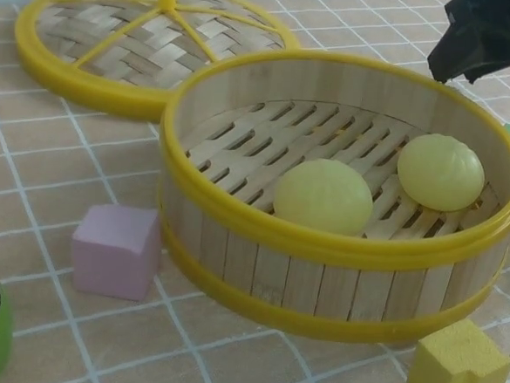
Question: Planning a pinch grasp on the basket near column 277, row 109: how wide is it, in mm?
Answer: ~197 mm

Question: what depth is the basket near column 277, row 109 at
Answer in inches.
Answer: ~21.8 in

